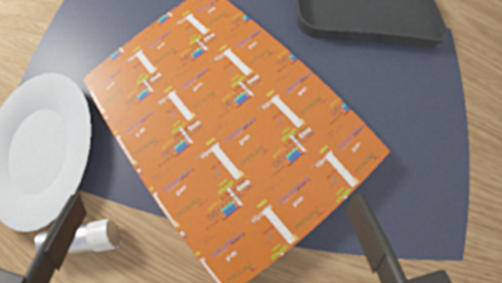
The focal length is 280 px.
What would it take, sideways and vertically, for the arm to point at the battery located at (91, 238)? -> 8.5 centimetres left, 7.9 centimetres down
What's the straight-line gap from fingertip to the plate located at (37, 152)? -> 20.7 centimetres
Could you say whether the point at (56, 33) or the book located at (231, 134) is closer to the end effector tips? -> The book located at (231, 134)
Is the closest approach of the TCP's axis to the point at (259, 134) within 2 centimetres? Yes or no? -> No
